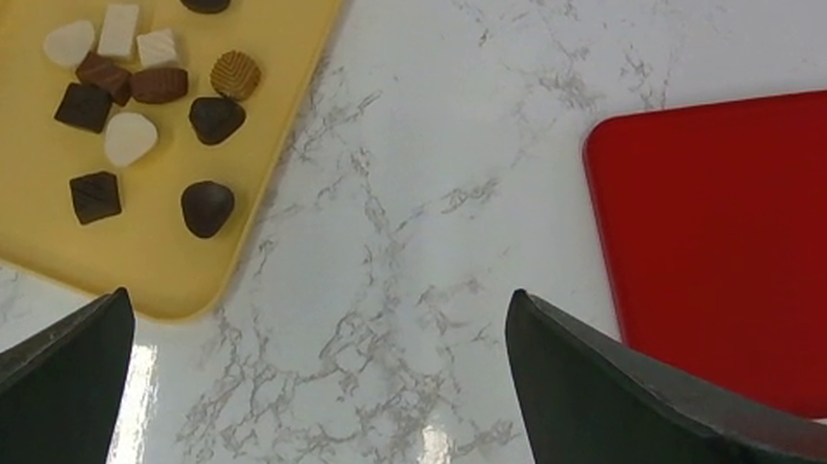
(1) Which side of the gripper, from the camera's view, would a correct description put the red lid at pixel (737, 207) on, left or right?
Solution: Right.
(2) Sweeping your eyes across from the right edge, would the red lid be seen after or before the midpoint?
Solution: Before.
